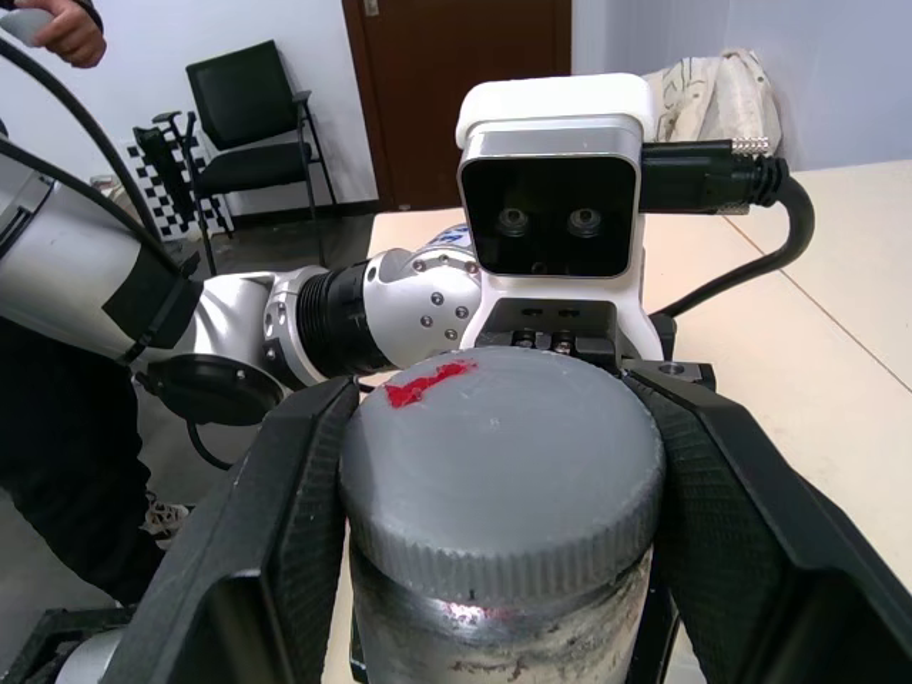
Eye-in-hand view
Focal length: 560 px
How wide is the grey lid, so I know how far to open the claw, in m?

0.043

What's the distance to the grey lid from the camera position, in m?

0.081

